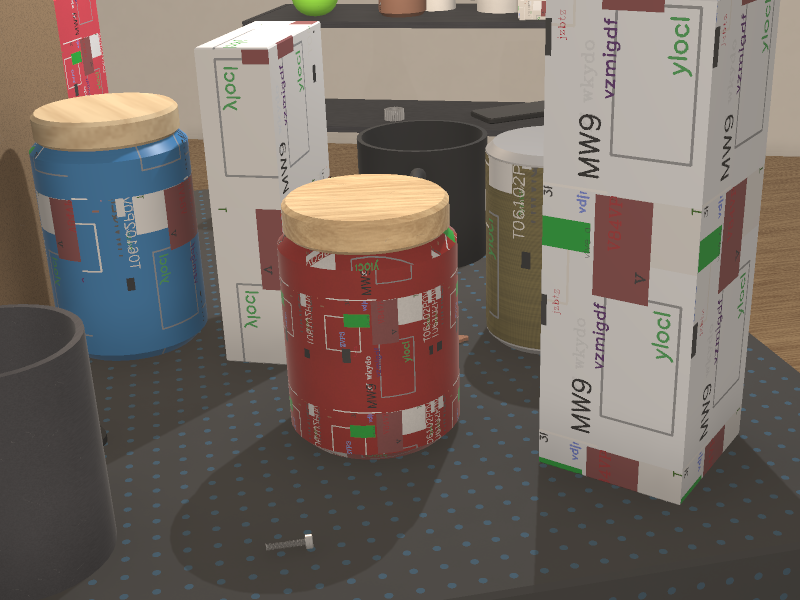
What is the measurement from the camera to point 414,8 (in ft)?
5.134

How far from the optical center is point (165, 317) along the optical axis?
0.593 meters

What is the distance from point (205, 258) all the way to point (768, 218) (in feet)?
8.521

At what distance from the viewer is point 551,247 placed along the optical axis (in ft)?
1.454

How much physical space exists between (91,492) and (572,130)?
230 millimetres

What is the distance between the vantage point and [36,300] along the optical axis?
62.0 cm

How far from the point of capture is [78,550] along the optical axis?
0.412m

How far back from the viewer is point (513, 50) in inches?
146.96

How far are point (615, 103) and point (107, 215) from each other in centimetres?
28.0

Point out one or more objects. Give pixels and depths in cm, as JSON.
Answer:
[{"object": "bolt", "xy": [298, 542], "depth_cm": 42.9}]

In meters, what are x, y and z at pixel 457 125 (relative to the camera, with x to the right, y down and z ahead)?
(0.039, -0.120, 0.747)

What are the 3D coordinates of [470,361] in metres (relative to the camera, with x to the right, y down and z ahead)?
(0.038, 0.033, 0.583)

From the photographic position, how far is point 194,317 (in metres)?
0.611

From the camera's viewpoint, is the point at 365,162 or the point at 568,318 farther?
the point at 365,162

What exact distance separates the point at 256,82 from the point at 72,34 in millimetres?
262

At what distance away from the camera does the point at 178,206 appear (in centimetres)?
58.3

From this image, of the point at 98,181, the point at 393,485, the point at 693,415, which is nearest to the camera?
the point at 693,415

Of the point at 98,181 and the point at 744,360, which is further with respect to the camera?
the point at 98,181
